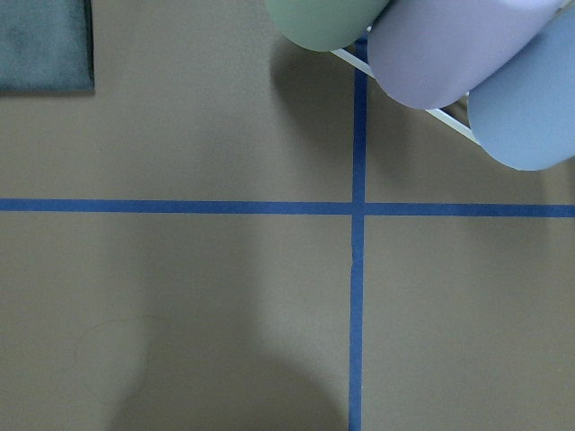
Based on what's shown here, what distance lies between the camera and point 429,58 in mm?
226

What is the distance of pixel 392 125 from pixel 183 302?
221mm

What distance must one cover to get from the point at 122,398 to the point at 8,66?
0.283 m

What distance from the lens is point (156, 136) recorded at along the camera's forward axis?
33.8cm

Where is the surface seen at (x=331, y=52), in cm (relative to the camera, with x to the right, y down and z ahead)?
(3.5, -13.0, 33.4)

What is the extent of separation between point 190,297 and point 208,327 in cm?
2.8

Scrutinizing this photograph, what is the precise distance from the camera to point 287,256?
0.337 metres

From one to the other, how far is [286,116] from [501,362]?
0.865 ft

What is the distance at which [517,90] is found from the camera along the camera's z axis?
22.7cm

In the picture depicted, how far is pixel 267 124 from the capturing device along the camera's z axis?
33.6 centimetres

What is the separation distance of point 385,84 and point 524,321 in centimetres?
22.2

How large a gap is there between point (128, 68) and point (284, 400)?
0.298m

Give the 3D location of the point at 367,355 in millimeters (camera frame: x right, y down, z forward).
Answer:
(63, 114, 336)

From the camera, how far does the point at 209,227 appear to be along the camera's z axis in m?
0.338

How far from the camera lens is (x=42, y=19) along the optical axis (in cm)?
32.8

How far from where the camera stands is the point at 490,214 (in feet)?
1.091

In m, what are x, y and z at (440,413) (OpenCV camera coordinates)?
(0.123, 0.161, 0.335)

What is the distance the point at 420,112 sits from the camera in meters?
0.333
